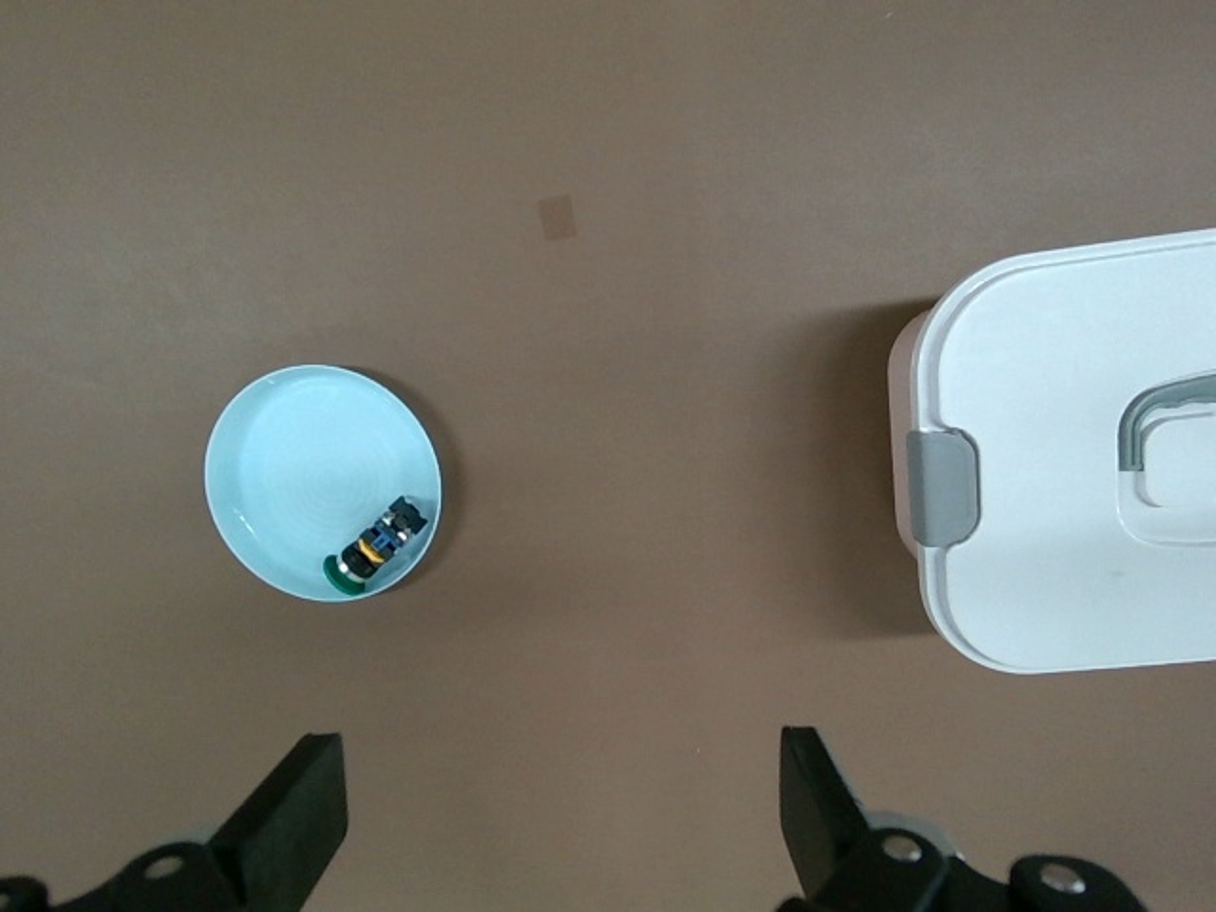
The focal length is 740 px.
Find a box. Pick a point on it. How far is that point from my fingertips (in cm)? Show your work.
Where the fingertips would meet: at (567, 742), depth ≈ 16.4 cm
Box: at (1083, 477), depth ≈ 40.0 cm
Ahead = object depth − fingertip depth = 40.0 − 16.4 = 23.6 cm
Right of the fingertips ≈ 26.8 cm
Down from the fingertips ≈ -5.5 cm
Straight-line distance = √(ahead² + right² + down²) = √(23.6² + 26.8² + (-5.5)²) = 36.1 cm
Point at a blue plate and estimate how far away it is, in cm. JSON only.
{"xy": [306, 466], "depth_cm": 57.7}
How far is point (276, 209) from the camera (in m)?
0.544
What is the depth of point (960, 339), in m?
0.390
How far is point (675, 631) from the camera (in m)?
0.586
